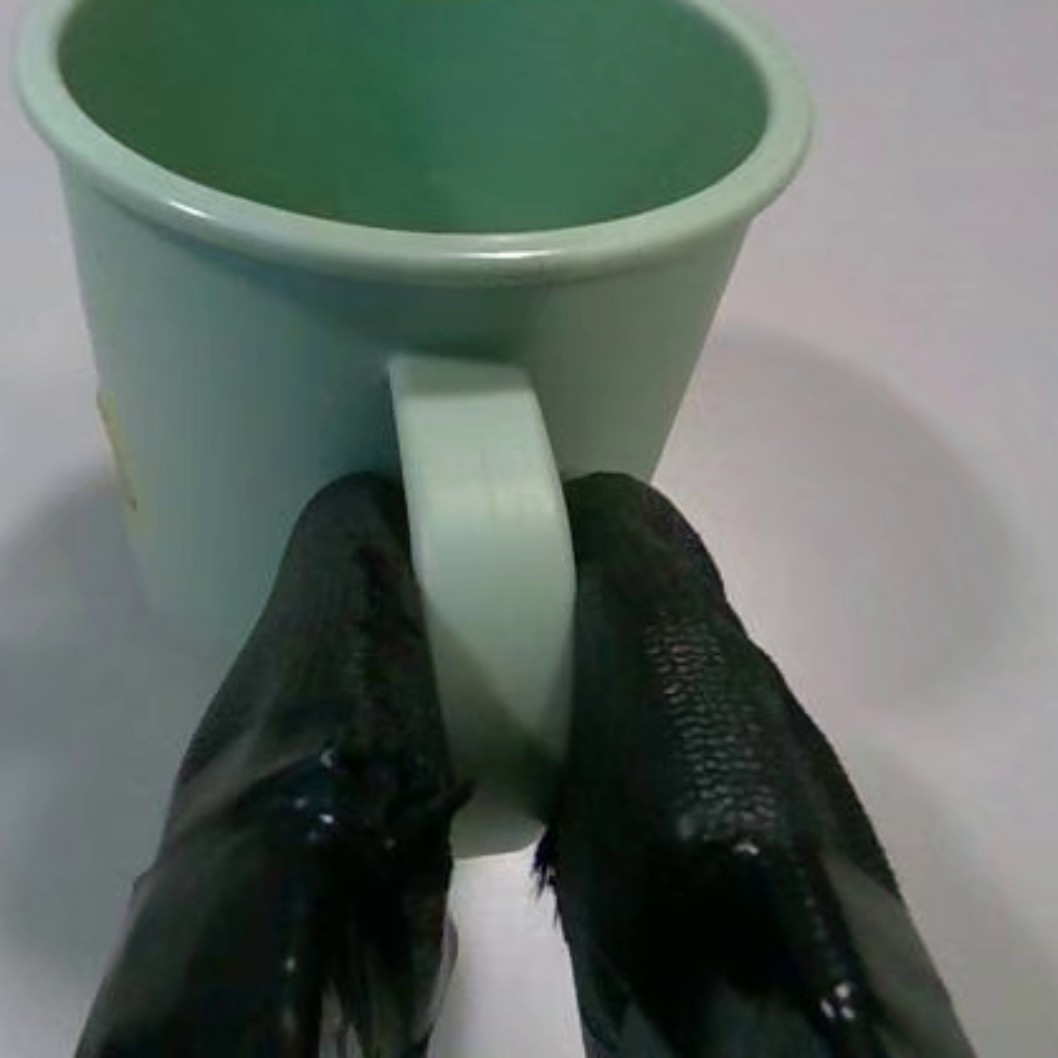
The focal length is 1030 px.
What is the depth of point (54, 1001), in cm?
13.7
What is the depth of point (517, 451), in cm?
7.9
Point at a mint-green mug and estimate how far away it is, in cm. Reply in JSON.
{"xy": [418, 178], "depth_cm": 16.0}
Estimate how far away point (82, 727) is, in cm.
16.1
